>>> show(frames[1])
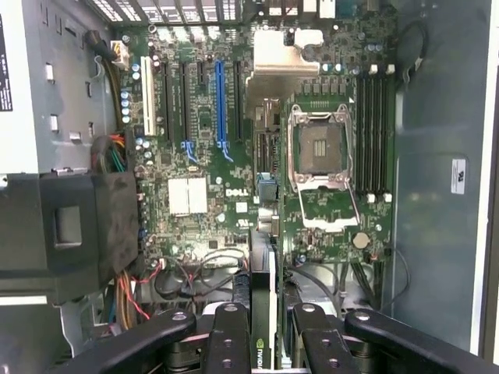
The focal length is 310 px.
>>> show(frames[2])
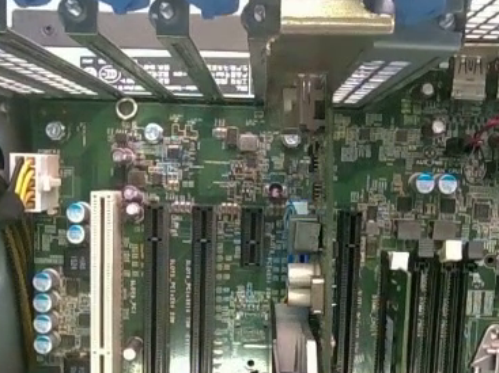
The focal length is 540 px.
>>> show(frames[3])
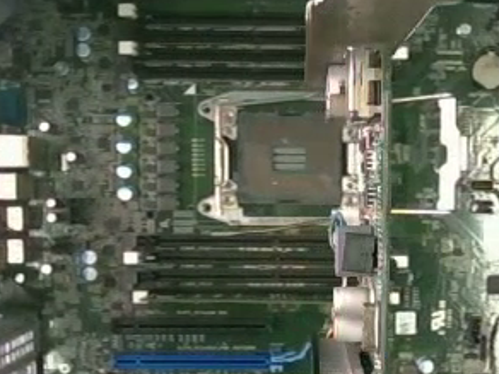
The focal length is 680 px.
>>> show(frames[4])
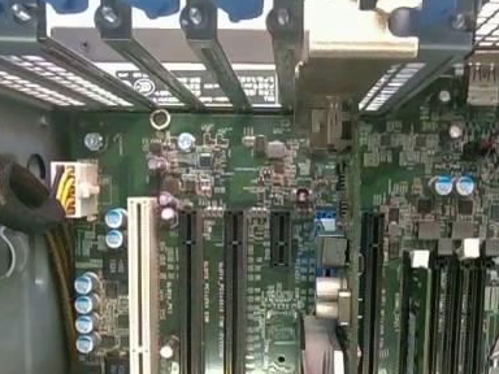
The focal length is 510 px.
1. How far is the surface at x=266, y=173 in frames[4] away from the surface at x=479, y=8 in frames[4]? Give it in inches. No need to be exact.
5 in
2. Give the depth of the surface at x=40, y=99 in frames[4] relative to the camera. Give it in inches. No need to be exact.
8 in
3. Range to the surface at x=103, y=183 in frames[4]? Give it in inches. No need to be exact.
9 in
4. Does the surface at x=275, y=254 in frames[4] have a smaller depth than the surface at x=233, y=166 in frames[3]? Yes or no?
yes
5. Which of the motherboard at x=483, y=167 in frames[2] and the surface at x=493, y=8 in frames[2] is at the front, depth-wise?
the surface at x=493, y=8 in frames[2]
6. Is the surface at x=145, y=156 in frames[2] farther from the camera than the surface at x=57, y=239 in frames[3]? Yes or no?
no
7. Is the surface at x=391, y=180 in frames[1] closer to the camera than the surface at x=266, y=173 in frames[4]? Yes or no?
no
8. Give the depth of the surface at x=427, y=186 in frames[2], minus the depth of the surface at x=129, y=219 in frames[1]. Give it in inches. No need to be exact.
-4 in
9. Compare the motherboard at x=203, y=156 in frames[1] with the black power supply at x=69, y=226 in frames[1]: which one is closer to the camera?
the black power supply
